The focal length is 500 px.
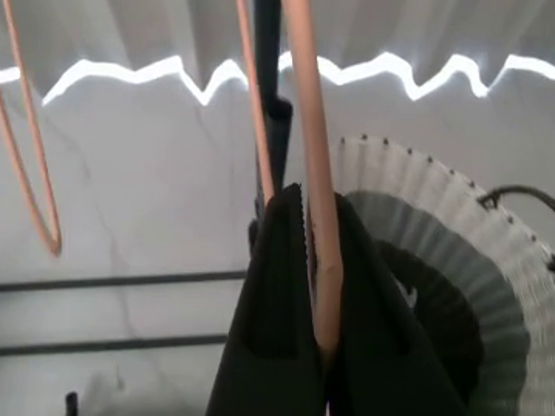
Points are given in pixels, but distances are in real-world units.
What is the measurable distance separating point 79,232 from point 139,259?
6.53 inches

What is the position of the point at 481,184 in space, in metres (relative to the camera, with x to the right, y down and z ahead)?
(0.519, -0.059, 1.284)

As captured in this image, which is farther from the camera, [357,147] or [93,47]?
[93,47]

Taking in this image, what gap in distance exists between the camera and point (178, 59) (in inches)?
52.86

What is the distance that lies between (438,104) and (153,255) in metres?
0.85

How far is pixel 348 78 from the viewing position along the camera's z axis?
138.7cm

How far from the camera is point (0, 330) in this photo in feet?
3.55

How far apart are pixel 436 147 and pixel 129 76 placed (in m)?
0.84

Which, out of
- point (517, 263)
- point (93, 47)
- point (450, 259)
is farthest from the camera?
point (93, 47)

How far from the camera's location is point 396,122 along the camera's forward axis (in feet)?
4.42

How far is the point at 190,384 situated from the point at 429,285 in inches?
21.44

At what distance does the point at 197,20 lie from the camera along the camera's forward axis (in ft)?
3.79

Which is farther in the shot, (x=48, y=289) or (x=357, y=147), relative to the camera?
(x=48, y=289)

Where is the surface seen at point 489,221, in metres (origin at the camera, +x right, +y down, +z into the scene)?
(0.330, 0.022, 0.787)

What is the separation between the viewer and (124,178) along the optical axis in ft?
4.10

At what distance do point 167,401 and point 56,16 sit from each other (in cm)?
93.3

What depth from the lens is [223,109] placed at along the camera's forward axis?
4.399 feet

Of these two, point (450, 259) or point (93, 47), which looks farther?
point (93, 47)

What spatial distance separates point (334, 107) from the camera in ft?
4.45

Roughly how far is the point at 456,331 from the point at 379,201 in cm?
31.2

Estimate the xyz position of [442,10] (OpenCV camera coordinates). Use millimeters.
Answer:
(385, -462, 1177)

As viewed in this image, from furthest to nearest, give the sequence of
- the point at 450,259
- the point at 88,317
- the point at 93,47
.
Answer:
the point at 93,47 → the point at 88,317 → the point at 450,259

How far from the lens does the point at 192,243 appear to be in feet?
3.90
